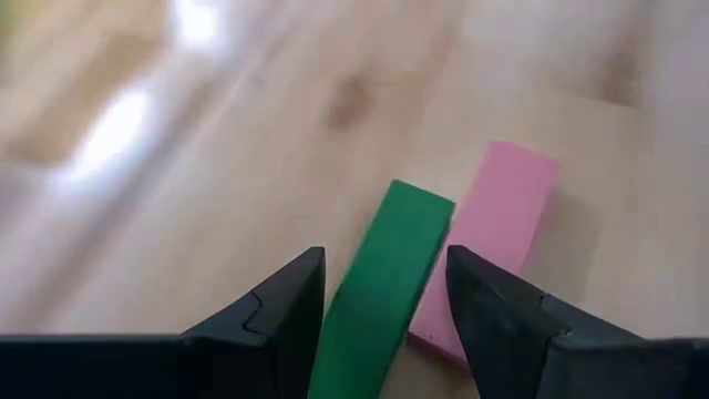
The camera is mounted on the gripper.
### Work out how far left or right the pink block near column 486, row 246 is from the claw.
Right 2.9 cm

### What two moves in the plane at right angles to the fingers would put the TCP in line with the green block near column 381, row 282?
Left 0.2 cm, down 0.6 cm

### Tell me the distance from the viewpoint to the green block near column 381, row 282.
Roughly 11.2 cm

